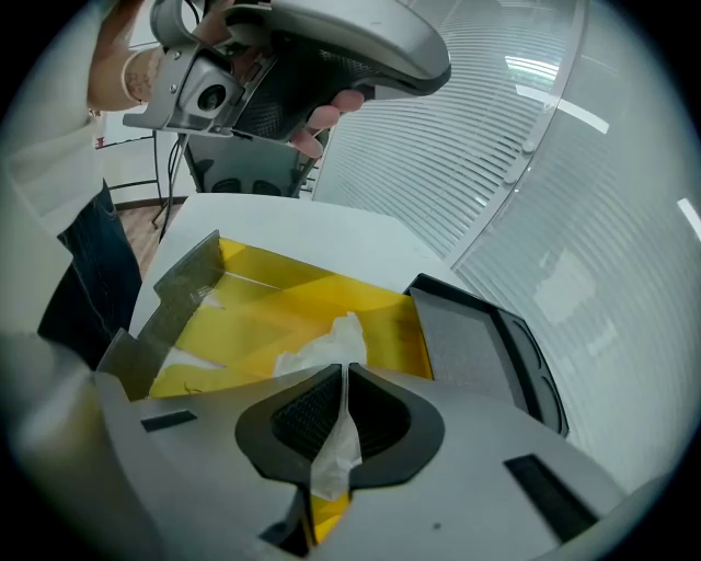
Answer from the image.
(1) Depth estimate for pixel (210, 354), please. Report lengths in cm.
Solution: 10.5
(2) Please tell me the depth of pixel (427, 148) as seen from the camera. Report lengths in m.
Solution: 0.440
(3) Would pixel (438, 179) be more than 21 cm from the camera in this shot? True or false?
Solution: true
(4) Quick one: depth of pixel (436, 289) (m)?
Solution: 0.166
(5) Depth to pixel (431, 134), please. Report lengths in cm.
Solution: 41.8
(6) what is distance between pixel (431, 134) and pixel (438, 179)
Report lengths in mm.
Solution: 178
